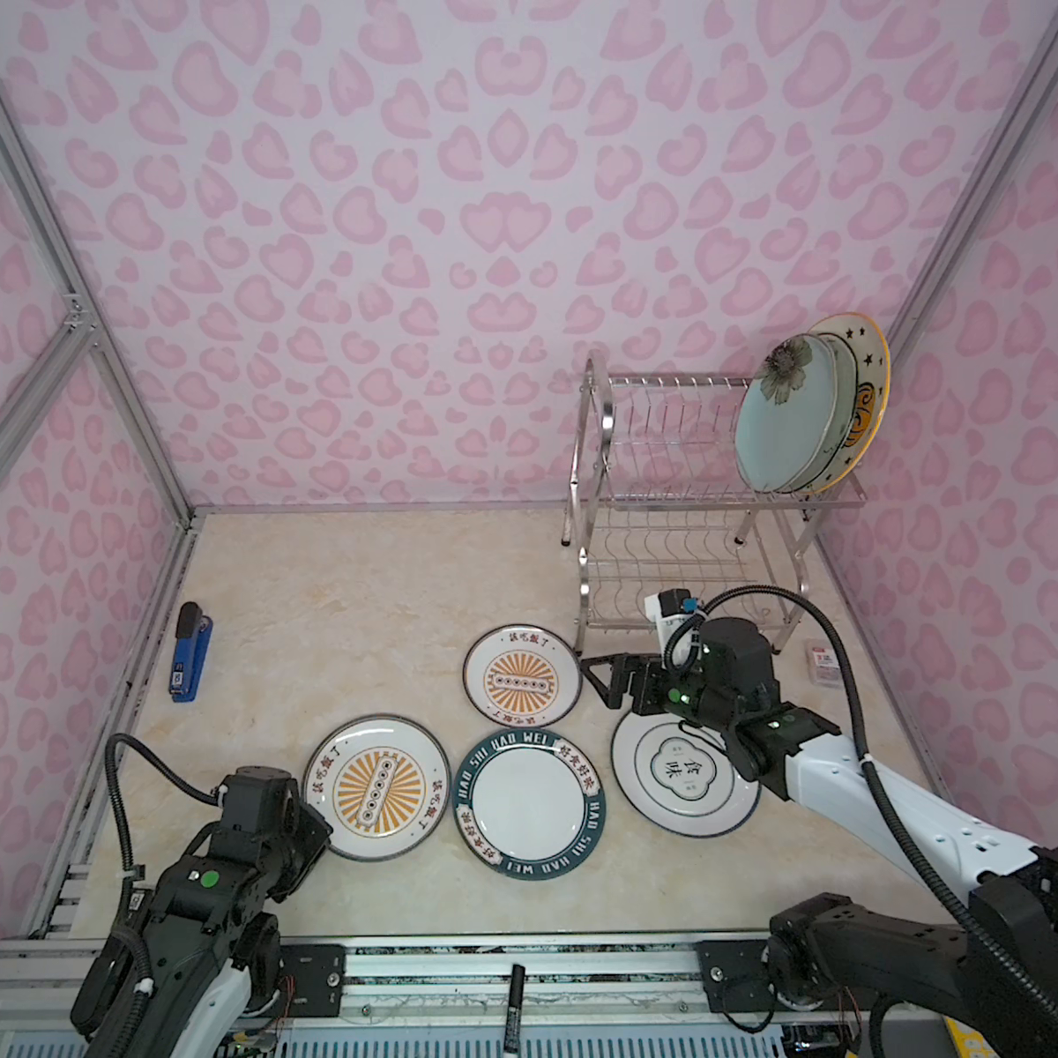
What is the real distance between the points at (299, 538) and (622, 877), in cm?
77.0
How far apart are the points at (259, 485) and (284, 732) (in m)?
0.493
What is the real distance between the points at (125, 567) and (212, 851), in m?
0.617
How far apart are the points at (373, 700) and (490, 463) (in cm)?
47.7
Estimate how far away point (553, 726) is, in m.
0.940
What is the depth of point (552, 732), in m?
0.931
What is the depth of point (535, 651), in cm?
102.3
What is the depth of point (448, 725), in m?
0.954
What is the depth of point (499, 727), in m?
0.941
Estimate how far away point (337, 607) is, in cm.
109.6
